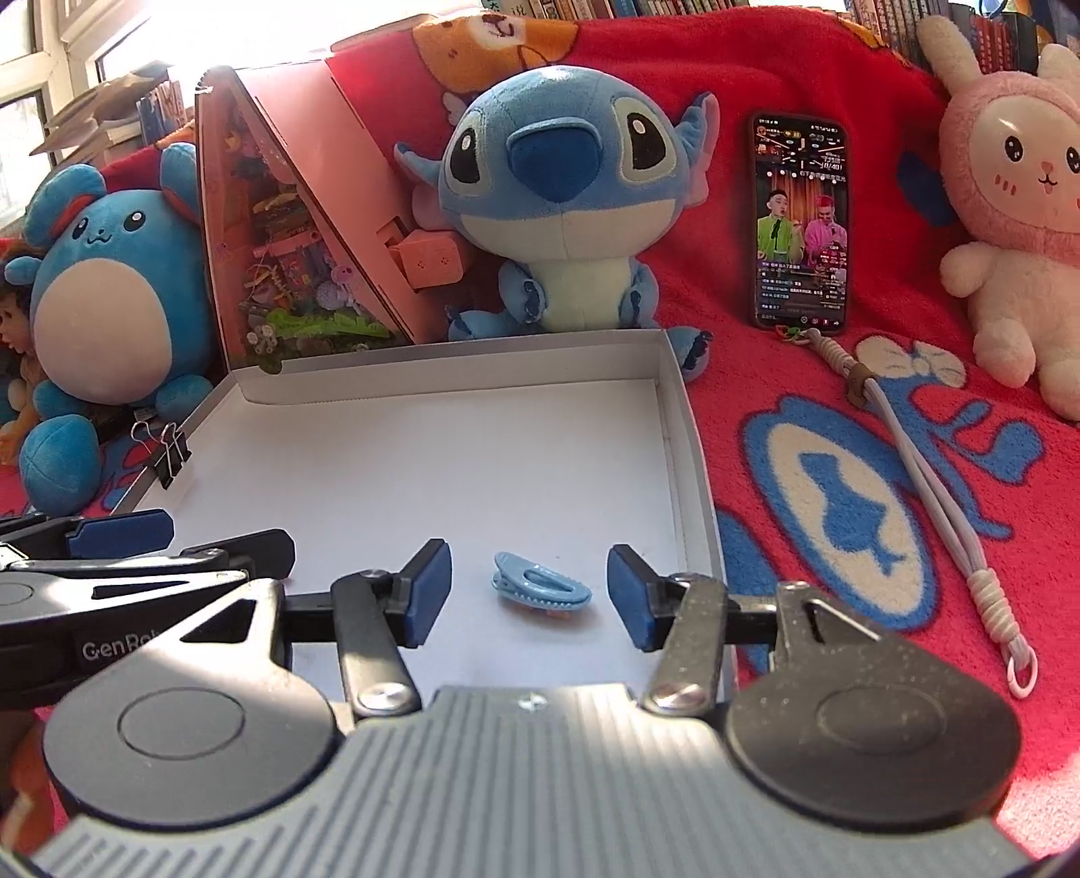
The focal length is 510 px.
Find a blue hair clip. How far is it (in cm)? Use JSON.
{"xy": [534, 586], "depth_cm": 18.0}
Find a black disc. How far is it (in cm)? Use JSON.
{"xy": [875, 739], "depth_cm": 4.0}
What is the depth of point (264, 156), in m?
0.232
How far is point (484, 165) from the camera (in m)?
0.236
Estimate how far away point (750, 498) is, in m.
0.210
